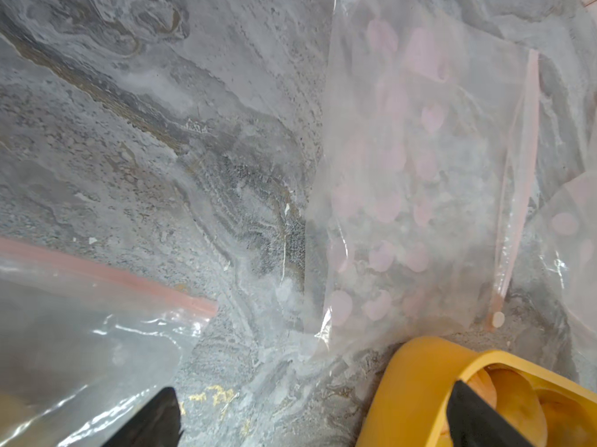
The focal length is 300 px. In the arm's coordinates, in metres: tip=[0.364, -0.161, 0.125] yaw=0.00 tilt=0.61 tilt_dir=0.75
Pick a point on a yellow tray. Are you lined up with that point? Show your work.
Yellow tray: at (402, 426)
Where the gripper would land if lowered straight down: (236, 301)
Error right in the image ≈ 0.095 m
Error up in the image ≈ -0.077 m
Image right, in the arm's axes = (cos(yaw), sin(yaw)) = (cos(0.00), sin(0.00)) = (1.000, 0.000)
Image up, in the arm's axes = (-sin(yaw), cos(yaw)) = (0.000, 1.000)
Move = error right × image right + error up × image up = 0.095 × (1.000, 0.000) + (-0.077) × (0.000, 1.000) = (0.095, -0.077) m
New position = tip + move = (0.364, -0.161) + (0.095, -0.077) = (0.459, -0.238) m
Distance to move = √(0.095² + (-0.077)²) = 0.122 m
Lined up (within 0.02 m)? 0.122 ≥ 0.02, so no
